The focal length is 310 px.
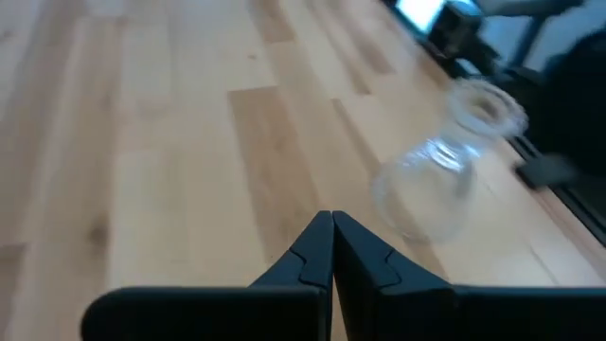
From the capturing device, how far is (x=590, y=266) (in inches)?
8.08

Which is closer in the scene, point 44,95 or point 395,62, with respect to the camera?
point 44,95

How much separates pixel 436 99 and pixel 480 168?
0.09 meters

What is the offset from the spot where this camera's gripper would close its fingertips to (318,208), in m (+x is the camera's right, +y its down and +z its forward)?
(-0.001, 0.005, 0.101)

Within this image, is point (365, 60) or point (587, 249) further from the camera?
point (365, 60)

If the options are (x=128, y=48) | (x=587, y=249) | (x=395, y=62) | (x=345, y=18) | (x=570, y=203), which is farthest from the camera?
(x=345, y=18)

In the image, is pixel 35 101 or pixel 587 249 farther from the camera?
pixel 35 101

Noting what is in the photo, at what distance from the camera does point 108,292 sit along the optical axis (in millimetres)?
163

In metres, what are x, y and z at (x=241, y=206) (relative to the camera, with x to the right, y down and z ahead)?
(-0.042, 0.021, 0.205)

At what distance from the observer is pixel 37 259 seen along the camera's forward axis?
169 mm

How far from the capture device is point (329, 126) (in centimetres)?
26.3

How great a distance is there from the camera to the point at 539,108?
12.06 inches

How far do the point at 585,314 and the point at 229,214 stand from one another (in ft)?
0.60

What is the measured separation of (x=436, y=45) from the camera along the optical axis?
335 mm

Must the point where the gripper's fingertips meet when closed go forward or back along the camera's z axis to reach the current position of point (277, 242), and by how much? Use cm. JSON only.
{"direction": "forward", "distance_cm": 8.3}

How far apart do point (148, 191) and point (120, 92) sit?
113 mm

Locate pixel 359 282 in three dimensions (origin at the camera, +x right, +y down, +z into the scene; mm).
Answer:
(12, 25, 70)

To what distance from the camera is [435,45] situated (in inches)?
13.31

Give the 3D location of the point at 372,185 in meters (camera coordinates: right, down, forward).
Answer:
(0.050, 0.008, 0.228)

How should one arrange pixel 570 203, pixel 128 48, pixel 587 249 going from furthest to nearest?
pixel 128 48
pixel 570 203
pixel 587 249

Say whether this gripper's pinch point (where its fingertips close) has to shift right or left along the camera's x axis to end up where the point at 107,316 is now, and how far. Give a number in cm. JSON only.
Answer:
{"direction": "left", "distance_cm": 3.3}

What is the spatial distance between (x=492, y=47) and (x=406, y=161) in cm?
16.9

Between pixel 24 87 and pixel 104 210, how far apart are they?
0.15 m

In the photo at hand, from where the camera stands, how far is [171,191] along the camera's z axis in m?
0.21

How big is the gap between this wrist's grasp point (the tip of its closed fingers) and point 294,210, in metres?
0.10

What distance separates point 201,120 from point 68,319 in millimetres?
156

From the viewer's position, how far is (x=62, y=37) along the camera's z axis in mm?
298
